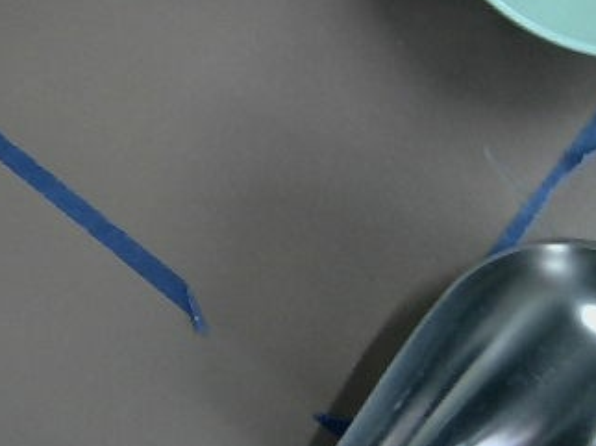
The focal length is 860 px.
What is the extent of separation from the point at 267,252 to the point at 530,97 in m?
0.118

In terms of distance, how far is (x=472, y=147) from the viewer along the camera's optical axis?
1.095 ft

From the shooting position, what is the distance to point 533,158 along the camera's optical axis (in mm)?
331

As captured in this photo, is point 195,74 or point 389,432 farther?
point 195,74

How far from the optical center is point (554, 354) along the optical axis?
0.301 meters

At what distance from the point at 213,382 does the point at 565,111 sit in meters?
0.173

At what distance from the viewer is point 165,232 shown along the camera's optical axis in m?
0.350

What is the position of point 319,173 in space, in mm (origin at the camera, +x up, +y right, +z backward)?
(20, 8, -342)

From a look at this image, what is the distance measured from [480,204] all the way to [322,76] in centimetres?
7.9

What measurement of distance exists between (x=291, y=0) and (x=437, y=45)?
0.061 metres

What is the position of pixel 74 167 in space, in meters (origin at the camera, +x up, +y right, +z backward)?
(0.023, -0.094, -0.355)

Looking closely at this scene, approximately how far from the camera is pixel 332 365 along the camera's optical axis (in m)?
0.343

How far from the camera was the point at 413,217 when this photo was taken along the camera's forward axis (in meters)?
0.337

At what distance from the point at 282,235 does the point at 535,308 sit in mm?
99

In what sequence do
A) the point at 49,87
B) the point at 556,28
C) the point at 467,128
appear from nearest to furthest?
the point at 556,28
the point at 467,128
the point at 49,87

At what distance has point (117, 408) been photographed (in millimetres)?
355

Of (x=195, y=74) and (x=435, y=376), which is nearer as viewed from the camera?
(x=435, y=376)

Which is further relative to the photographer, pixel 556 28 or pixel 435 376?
pixel 435 376

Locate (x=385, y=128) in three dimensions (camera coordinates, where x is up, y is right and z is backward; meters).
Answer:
(0.037, 0.034, -0.338)

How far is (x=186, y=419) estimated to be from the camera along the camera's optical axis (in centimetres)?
35.1

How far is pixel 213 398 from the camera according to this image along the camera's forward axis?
1.146 ft

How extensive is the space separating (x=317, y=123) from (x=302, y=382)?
0.102 meters

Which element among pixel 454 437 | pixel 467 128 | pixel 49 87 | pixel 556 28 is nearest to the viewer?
pixel 556 28
